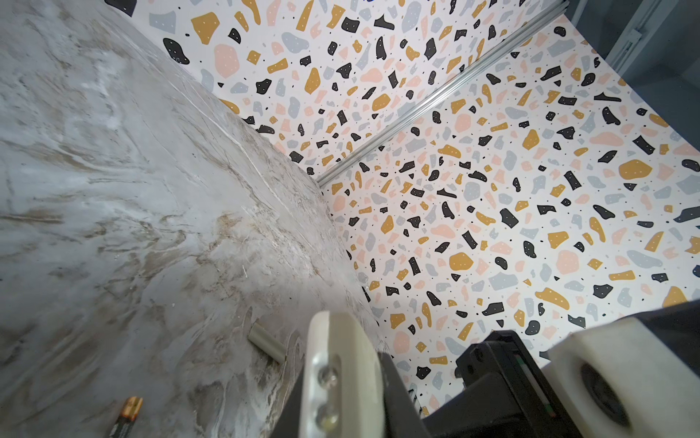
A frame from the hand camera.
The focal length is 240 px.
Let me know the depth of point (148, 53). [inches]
~15.3 inches
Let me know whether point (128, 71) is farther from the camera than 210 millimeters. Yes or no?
yes
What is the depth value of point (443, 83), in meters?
~0.836 meters
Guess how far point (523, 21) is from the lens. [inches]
~30.2 inches
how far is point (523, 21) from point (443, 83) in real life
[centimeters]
~27.3 centimeters
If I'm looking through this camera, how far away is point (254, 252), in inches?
~14.9 inches
